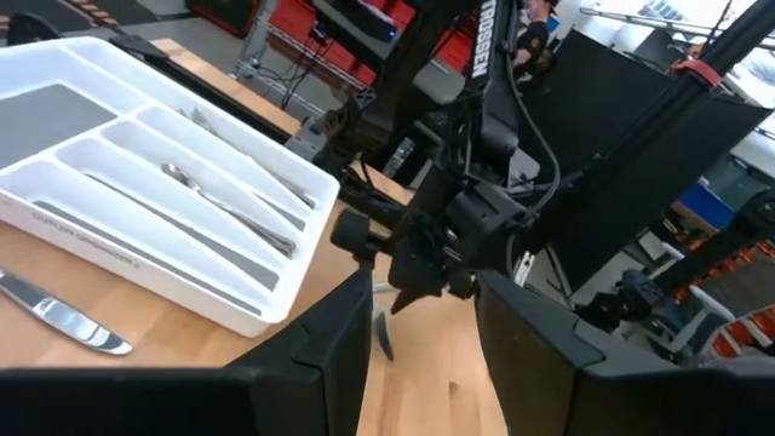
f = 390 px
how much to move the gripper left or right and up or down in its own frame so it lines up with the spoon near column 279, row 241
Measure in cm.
left 15.4 centimetres, down 13.9 centimetres
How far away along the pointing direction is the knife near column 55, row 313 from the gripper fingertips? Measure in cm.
roughly 16.5 centimetres
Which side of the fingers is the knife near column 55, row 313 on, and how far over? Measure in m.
left 0.275 metres
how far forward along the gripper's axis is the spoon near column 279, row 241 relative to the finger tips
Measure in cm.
roughly 36.4 centimetres
